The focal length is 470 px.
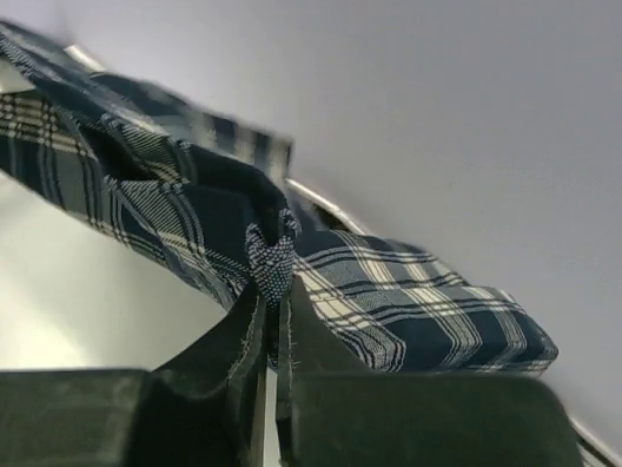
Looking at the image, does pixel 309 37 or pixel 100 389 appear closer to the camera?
pixel 100 389

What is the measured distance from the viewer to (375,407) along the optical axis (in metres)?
0.033

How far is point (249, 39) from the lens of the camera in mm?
554

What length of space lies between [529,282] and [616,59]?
251 millimetres

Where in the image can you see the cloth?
[152,201]

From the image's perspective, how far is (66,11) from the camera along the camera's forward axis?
0.771 metres

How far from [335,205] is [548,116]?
32.3 cm

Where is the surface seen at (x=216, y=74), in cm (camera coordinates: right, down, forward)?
(-13.1, -22.0, 63.7)

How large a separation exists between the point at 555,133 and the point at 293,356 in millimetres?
376

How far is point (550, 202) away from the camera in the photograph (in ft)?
1.398

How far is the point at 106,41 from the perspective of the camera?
2.474ft

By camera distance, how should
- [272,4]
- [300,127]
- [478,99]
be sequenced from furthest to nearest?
[300,127] > [272,4] > [478,99]

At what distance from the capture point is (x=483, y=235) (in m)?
0.507

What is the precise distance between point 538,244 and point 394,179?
0.170 m

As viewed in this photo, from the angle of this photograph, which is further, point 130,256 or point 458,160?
point 130,256

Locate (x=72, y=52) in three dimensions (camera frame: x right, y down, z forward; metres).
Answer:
(-0.441, -0.334, 0.834)

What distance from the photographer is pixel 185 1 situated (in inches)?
22.78

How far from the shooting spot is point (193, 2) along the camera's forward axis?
0.571 m
